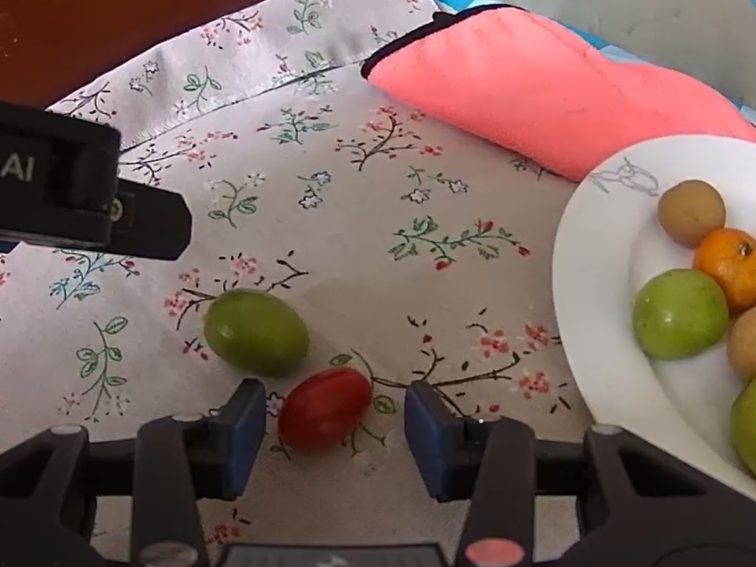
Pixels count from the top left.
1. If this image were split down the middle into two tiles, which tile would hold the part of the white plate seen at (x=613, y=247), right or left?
right
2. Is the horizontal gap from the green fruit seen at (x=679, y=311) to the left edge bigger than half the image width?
yes
